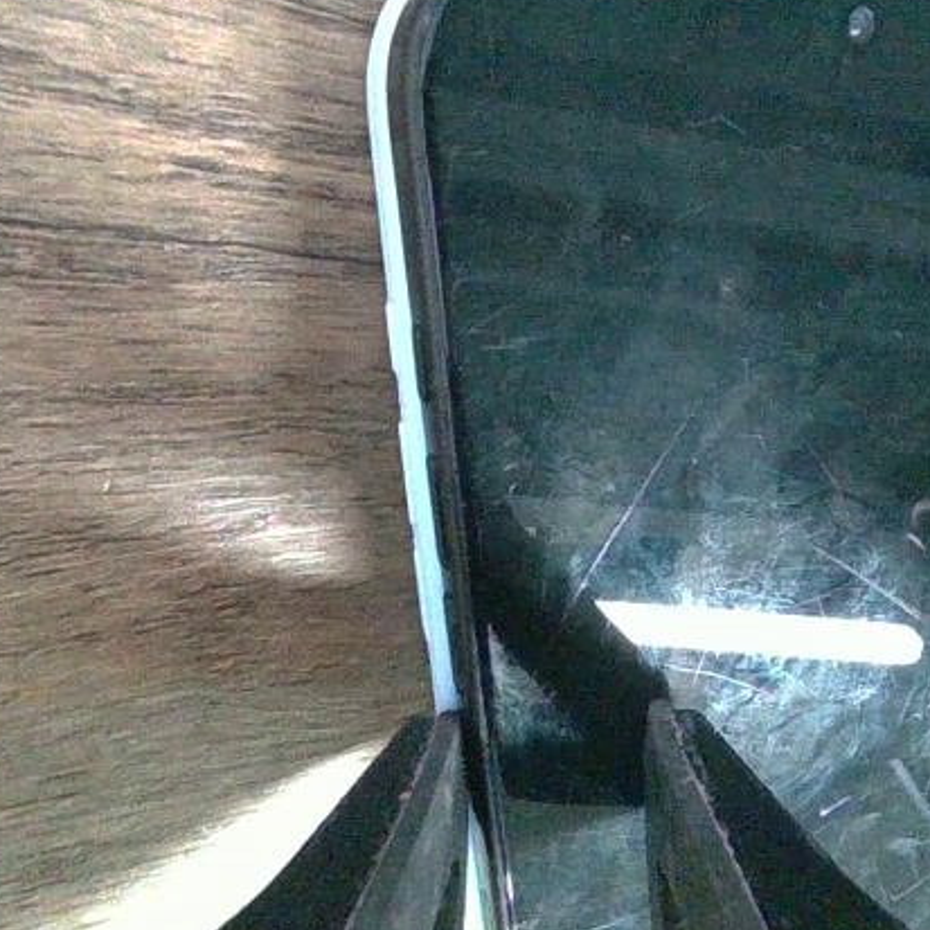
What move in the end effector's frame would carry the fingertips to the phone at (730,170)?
right 0.7 in, up 2.3 in and forward 0.6 in
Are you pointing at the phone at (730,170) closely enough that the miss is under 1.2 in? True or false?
false
